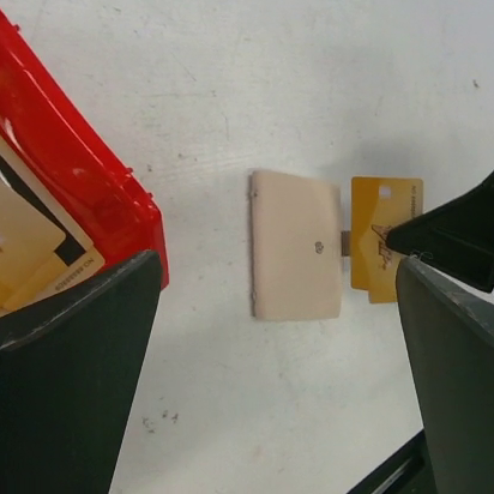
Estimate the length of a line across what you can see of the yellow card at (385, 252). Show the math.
True size ≈ 8.8 cm
Opposite edges: (385, 301), (387, 178)
Apparent size = √((387 − 385)² + (301 − 178)²) = 123 px
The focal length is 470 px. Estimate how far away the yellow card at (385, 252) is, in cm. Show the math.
Distance from the camera = focal length × true size ÷ apparent size = 470 × 8.8 ÷ 123 = 33.6 cm
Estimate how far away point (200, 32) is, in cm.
33.9
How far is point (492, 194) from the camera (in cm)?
27.9
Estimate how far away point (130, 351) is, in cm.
12.5
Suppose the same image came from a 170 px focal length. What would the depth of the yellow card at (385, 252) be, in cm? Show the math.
Distance from the camera = focal length × true size ÷ apparent size = 170 × 8.8 ÷ 123 = 12.2 cm
